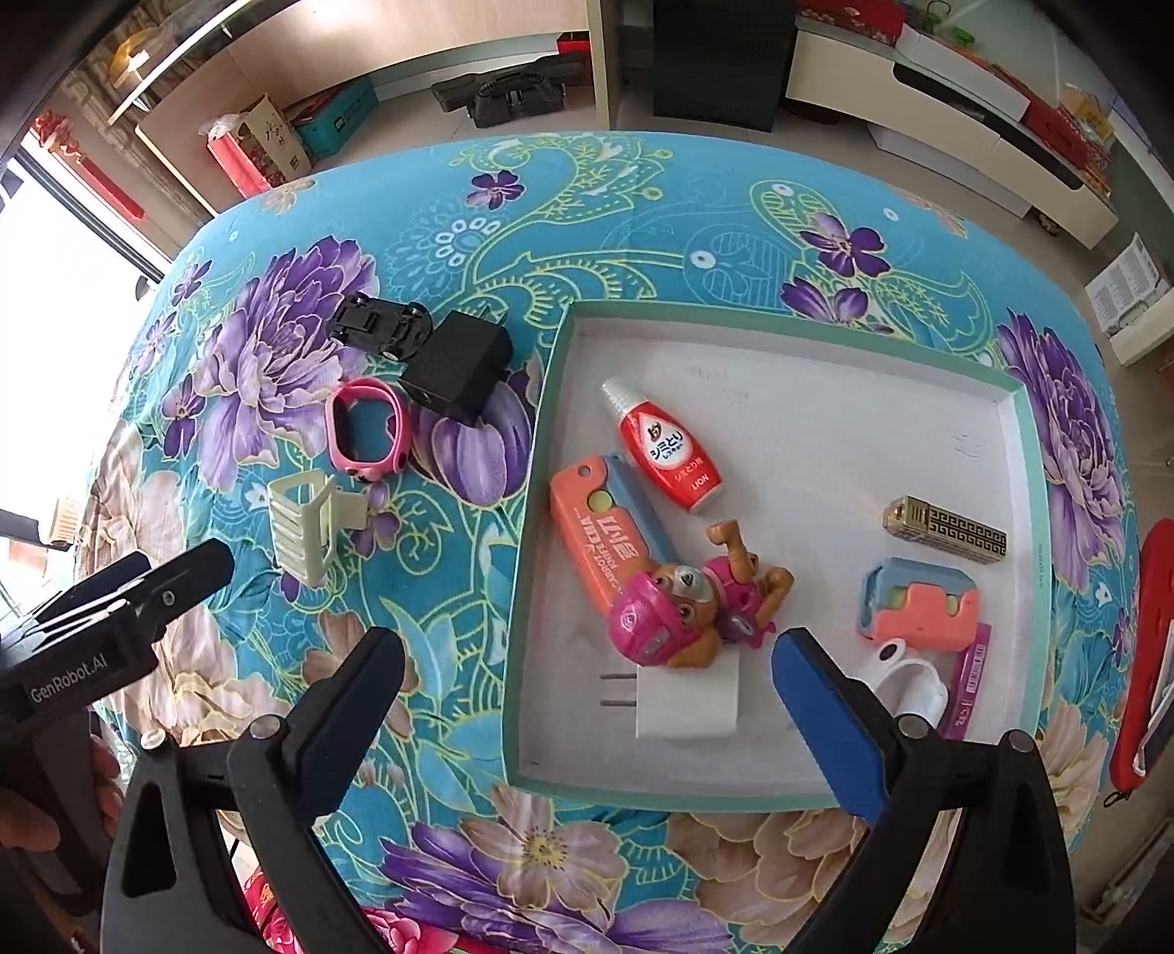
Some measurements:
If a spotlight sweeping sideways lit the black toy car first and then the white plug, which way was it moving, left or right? Right
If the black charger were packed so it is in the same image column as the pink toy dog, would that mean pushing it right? Yes
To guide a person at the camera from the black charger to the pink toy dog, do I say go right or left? Right
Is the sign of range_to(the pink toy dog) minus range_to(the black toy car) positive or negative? Negative
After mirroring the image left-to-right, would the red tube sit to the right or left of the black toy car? Left
